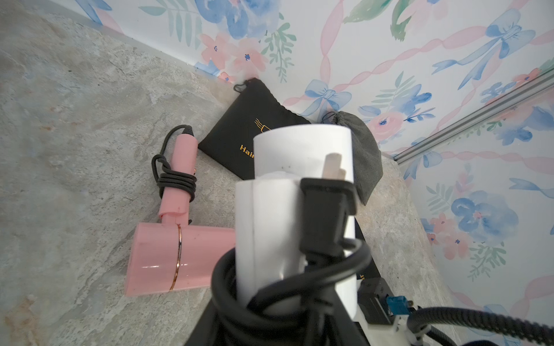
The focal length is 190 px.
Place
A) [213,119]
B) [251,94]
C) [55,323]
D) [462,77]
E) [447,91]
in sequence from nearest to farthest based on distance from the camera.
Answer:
[55,323] < [213,119] < [251,94] < [462,77] < [447,91]

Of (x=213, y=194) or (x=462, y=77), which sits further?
(x=462, y=77)

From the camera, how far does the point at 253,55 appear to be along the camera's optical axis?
43.1 cm

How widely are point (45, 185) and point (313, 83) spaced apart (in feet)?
1.681

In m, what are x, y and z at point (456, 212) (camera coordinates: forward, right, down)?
(0.675, 0.613, 0.126)

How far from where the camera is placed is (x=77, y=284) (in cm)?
19.1

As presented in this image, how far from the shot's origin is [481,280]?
598mm

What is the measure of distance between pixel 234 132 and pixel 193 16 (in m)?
0.209

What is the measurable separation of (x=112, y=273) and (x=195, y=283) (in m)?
0.095

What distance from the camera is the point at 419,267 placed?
567 mm

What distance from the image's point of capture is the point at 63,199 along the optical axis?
0.697 feet

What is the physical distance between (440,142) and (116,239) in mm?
972

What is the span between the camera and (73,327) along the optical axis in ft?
0.585

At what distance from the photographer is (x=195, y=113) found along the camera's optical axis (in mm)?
358

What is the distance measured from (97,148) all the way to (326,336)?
0.324 meters

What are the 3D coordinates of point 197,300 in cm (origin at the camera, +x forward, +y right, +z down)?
(24.0, -10.1, 15.1)

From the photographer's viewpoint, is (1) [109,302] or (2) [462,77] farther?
(2) [462,77]

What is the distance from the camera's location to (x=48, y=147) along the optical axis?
0.224 metres

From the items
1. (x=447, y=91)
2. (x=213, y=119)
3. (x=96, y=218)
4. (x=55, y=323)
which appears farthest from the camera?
(x=447, y=91)

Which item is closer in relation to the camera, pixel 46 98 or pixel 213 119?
pixel 46 98

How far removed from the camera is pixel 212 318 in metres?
0.061

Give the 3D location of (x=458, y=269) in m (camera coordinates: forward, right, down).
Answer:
(0.643, 0.594, 0.296)

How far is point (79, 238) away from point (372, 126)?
2.461 feet
